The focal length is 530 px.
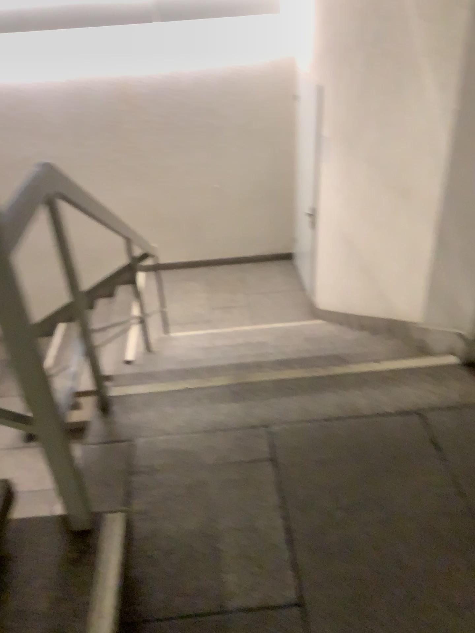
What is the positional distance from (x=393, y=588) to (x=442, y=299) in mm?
1403

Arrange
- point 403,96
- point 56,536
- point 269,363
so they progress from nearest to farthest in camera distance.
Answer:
1. point 56,536
2. point 269,363
3. point 403,96

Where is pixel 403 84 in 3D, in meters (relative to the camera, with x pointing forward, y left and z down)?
(2.97, -0.93, -1.26)

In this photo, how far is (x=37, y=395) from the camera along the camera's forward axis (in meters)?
1.17

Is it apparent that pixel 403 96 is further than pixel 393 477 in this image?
Yes

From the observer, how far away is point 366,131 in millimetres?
3697

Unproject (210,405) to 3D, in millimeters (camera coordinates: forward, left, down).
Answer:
(2066, 102, 373)

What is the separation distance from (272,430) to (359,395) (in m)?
0.38

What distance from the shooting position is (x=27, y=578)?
4.18 ft

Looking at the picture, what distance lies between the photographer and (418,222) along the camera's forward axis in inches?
109

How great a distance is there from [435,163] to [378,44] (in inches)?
56.6

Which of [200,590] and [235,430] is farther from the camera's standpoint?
[235,430]

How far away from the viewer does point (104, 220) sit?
2.08 metres

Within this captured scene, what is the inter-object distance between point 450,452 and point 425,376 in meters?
0.43

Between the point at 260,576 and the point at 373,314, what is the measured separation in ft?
8.10

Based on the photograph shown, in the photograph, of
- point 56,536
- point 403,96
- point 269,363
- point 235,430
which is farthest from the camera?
point 403,96

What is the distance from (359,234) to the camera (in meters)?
3.89

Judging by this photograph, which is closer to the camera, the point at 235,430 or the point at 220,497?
the point at 220,497

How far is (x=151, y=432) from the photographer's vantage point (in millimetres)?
1964

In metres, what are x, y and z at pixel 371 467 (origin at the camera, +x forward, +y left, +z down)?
(1.75, -0.44, 0.52)

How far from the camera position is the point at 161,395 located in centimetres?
217

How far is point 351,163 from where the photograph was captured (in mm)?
4059

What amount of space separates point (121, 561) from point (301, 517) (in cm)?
54
